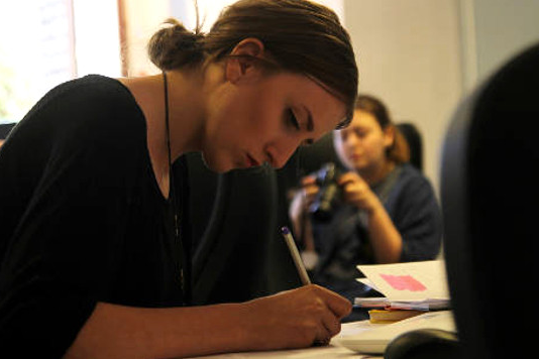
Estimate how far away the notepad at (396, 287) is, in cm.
118.8
